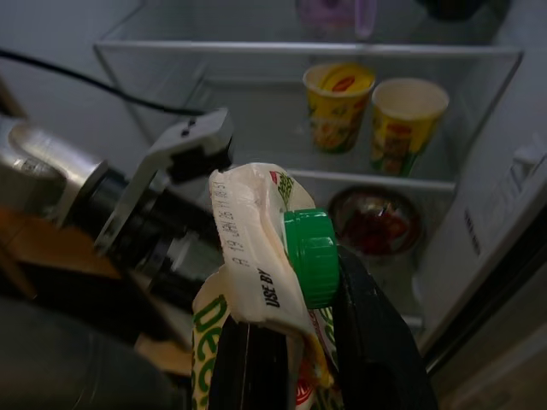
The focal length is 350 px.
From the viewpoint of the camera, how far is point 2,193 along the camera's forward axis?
0.727 feet

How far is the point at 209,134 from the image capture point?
0.20 metres

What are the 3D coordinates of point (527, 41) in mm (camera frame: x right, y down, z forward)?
(235, -144, 321)

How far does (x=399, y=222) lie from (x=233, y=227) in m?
0.57

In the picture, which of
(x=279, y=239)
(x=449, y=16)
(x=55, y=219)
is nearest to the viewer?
(x=279, y=239)

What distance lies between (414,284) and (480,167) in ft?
0.85

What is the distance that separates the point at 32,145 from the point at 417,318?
545 millimetres

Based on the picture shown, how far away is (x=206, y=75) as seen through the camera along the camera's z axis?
666 millimetres

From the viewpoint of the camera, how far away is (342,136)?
468mm

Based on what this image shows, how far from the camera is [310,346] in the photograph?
0.245ft

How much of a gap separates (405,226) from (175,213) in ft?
1.51

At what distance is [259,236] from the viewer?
0.08 metres

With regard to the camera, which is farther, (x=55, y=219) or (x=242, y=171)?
(x=55, y=219)

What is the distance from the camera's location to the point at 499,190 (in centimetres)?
35.0

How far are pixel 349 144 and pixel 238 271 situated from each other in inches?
17.27

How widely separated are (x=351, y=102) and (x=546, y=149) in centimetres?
20.9

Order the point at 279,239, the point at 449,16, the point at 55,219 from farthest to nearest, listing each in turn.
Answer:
the point at 449,16, the point at 55,219, the point at 279,239

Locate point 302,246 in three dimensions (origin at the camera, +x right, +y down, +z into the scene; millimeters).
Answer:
(7, 12, 82)

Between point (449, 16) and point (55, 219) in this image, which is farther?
point (449, 16)

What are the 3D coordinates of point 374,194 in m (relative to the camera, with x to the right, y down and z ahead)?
(0.182, -0.005, 0.623)

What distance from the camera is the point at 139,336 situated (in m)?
0.85

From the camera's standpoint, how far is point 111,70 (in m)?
0.44
